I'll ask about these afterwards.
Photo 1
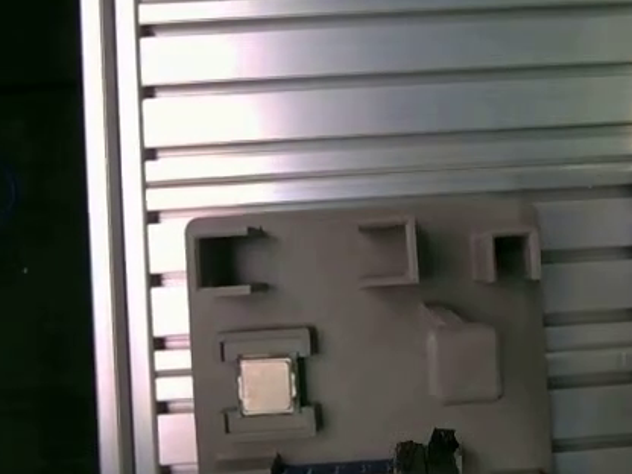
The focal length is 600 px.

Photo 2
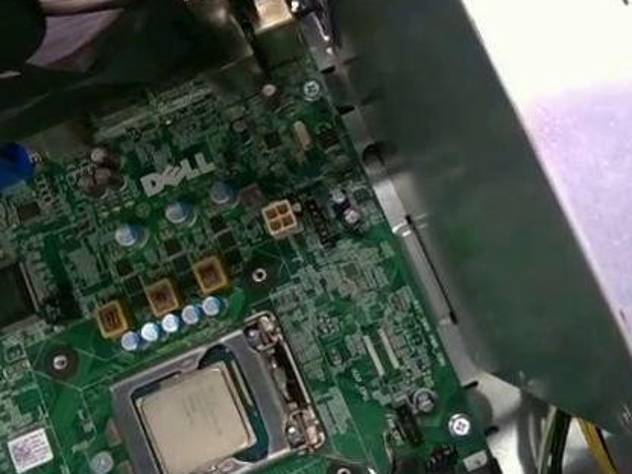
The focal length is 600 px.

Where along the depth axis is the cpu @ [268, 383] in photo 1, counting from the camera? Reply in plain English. Along the camera's viewing axis, the cpu @ [268, 383] in photo 1 is 36.0 cm out.
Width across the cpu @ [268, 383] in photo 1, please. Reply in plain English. The physical width of the cpu @ [268, 383] in photo 1 comes out to 3.4 cm.
